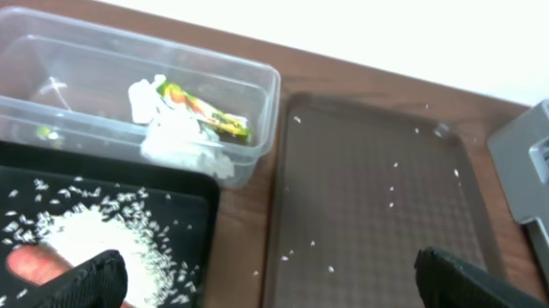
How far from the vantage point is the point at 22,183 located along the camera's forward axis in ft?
1.087

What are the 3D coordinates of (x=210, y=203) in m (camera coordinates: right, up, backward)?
(-0.075, -0.058, -0.363)

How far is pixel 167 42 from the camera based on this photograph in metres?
0.369

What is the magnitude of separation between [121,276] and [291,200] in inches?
12.00

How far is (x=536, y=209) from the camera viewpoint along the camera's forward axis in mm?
426

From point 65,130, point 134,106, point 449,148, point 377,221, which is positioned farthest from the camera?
point 449,148

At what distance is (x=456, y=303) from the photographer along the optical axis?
0.249ft

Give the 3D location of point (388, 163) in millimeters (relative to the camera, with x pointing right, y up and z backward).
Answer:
(166, -14, -458)

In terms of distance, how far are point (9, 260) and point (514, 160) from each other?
644 millimetres

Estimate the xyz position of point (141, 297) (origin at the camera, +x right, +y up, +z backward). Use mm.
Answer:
(-128, -139, -296)

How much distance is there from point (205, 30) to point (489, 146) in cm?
52.5

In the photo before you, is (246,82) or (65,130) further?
(246,82)

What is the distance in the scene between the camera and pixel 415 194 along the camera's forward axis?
1.434ft

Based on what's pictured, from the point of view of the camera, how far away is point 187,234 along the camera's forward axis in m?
0.341

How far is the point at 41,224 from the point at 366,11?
1.696ft

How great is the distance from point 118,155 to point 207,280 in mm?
168

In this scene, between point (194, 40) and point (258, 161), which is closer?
point (258, 161)

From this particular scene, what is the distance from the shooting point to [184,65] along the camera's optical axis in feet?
1.261

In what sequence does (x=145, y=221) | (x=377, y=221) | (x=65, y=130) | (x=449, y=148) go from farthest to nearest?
(x=449, y=148), (x=377, y=221), (x=145, y=221), (x=65, y=130)

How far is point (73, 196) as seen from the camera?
1.099ft

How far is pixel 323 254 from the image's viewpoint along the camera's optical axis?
0.362 m

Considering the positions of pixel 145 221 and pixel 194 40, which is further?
pixel 194 40

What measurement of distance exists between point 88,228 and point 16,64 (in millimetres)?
221
